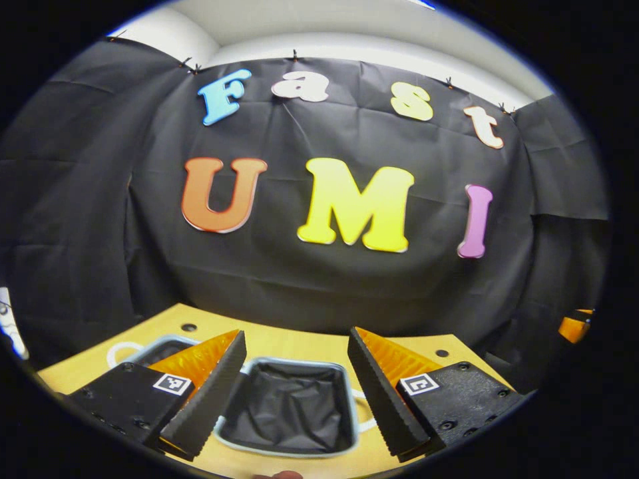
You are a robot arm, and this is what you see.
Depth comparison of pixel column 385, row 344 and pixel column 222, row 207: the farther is pixel column 222, row 207.
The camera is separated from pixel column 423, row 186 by 608 millimetres.
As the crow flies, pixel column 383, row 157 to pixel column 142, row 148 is 937 millimetres.
